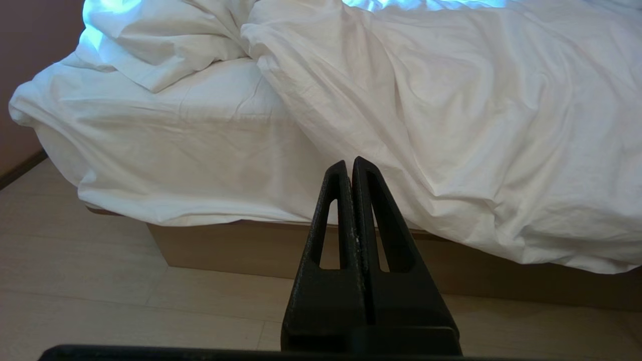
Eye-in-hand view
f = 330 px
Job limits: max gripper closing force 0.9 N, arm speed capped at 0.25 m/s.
<question>quick q: pixel (557,182) under 190mm from the cam? Write 1 for yes and 0 for no.</question>
<answer>0</answer>
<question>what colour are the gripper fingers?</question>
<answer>The gripper fingers are black.</answer>
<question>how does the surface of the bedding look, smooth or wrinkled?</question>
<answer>wrinkled, with loose folds</answer>
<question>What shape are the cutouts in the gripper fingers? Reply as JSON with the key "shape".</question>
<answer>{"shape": "triangular"}</answer>
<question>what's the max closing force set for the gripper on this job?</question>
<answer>The max closing force is set to 0.9 N.</answer>
